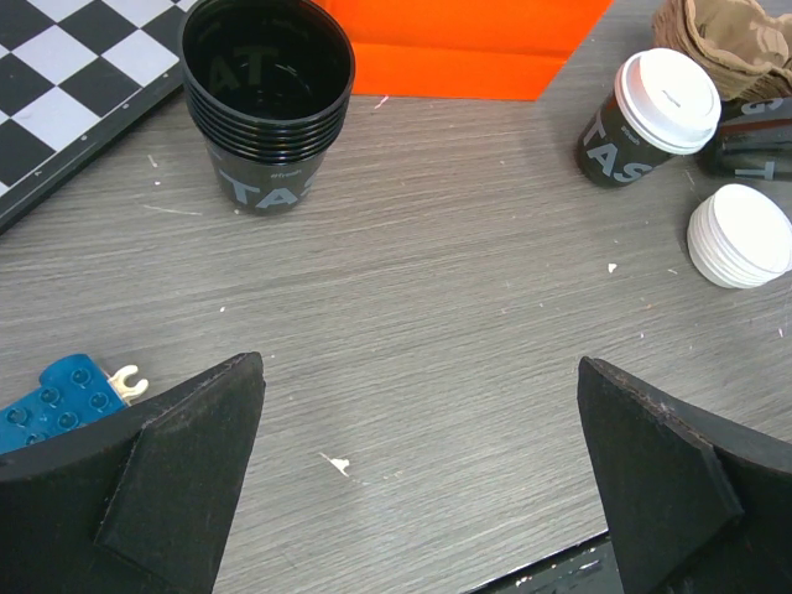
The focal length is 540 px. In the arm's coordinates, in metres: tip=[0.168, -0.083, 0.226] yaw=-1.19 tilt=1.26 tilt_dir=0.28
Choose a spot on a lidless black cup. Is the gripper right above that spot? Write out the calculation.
Lidless black cup: pixel (265, 48)
Going straight down, the gripper lands at: (323, 446)
Offset right in the image ≈ -0.063 m
Offset up in the image ≈ 0.220 m
Image right, in the arm's axes = (cos(yaw), sin(yaw)) = (cos(-1.19), sin(-1.19)) = (0.372, -0.928)
Image up, in the arm's axes = (-sin(yaw), cos(yaw)) = (0.928, 0.372)
Move = offset right · image right + offset up · image up = -0.063 · (0.372, -0.928) + 0.220 · (0.928, 0.372) = (0.181, 0.140) m
New position = tip + move = (0.168, -0.083) + (0.181, 0.140) = (0.349, 0.057) m
Length of the move = √(0.181² + 0.140²) = 0.229 m
Lined up (within 0.02 m)? 0.229 ≥ 0.02, so no
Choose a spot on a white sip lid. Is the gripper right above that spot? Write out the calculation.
White sip lid: pixel (666, 93)
Going straight down, the gripper lands at: (323, 446)
Offset right in the image ≈ 0.226 m
Offset up in the image ≈ 0.256 m
Image right, in the arm's axes = (cos(yaw), sin(yaw)) = (cos(-1.19), sin(-1.19)) = (0.372, -0.928)
Image up, in the arm's axes = (-sin(yaw), cos(yaw)) = (0.928, 0.372)
Move = offset right · image right + offset up · image up = 0.226 · (0.372, -0.928) + 0.256 · (0.928, 0.372) = (0.322, -0.114) m
New position = tip + move = (0.168, -0.083) + (0.322, -0.114) = (0.490, -0.197) m
Length of the move = √(0.322² + (-0.114)²) = 0.342 m
Lined up (within 0.02 m)? 0.342 ≥ 0.02, so no
